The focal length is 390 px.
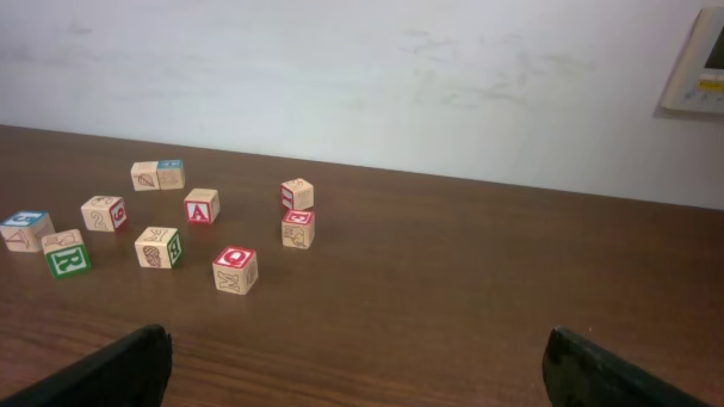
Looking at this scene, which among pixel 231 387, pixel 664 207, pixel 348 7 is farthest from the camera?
pixel 664 207

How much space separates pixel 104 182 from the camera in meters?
0.528

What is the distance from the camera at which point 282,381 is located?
280 millimetres

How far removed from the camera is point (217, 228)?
45.1 cm

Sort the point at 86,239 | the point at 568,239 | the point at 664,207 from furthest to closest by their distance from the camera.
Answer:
the point at 664,207, the point at 568,239, the point at 86,239

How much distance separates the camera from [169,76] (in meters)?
0.620

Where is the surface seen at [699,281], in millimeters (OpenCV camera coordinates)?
(376, 86, 433)

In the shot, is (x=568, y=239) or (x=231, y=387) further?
(x=568, y=239)

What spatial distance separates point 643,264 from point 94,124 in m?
0.865

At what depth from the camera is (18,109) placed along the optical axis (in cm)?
68.3

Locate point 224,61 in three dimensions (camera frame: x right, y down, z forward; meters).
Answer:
(-0.214, -0.221, 0.598)

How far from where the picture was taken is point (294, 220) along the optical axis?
1.377 feet

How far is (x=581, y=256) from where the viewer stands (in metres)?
0.461

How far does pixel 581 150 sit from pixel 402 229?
12.83 inches

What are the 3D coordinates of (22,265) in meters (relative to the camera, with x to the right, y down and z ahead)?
(-0.330, 0.060, 0.366)

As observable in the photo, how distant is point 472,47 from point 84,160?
0.606 metres

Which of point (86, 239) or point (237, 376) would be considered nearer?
point (237, 376)

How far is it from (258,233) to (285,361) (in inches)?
7.27

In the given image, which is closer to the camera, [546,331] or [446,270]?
[546,331]

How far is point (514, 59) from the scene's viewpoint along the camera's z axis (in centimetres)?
54.4

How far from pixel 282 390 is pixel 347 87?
448 millimetres

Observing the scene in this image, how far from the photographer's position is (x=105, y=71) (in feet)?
2.066

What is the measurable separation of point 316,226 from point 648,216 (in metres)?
0.480
